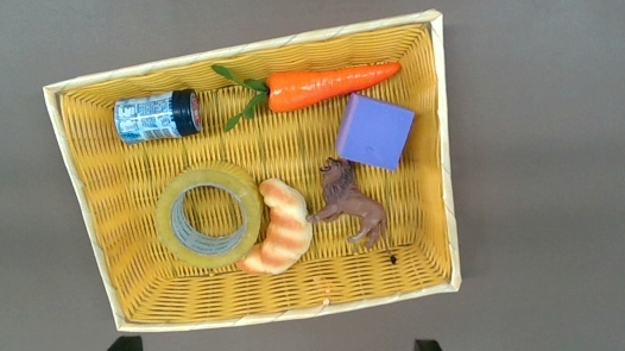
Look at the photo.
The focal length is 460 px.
**Suppose you trimmed away the right half of the picture. Would most of the tape remain?**
Yes

**With the camera turning rightward, would whatever is at the centre of the current view leave the shot earlier or later than the tape?**
Later

